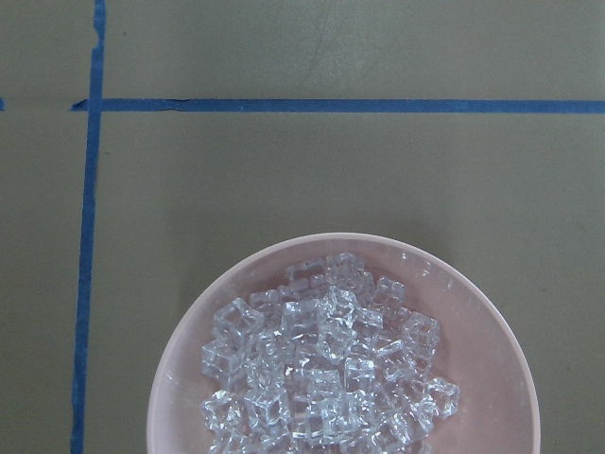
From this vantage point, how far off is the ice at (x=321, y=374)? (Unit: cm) 27.4 cm or so.
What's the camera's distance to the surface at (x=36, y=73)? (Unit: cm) Looks like 34.3 cm.
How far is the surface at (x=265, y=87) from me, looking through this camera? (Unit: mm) Roughly 341 mm from the viewpoint.
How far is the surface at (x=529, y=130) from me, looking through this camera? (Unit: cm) Maybe 33.7 cm.
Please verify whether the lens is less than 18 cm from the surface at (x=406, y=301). no
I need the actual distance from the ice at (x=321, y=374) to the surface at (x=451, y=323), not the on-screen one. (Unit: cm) They're about 8.7 cm apart.
